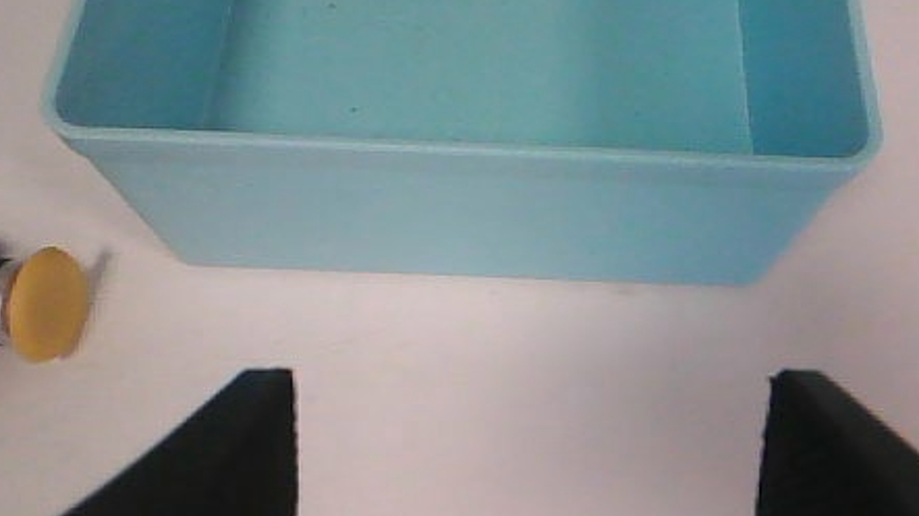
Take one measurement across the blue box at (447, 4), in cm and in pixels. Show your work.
Physical size ≈ 23.4 cm
Opposite edges: (84, 4), (853, 4)
Size in the image = 853 - 84 = 769 px
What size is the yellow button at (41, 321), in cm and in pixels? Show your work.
Physical size ≈ 3.7 cm
Opposite edges: (29, 360), (64, 253)
Size in the image = √((64 - 29)² + (360 - 253)²) = 113 px
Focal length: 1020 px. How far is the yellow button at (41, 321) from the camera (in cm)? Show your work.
Distance = focal length · physical size / size in the image = 1020 · 3.7 / 113 = 33.4 cm
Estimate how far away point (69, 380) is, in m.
0.356
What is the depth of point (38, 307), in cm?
34.1
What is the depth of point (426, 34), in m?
0.426
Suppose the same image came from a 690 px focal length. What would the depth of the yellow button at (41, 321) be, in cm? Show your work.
Distance = focal length · physical size / size in the image = 690 · 3.7 / 113 = 22.6 cm
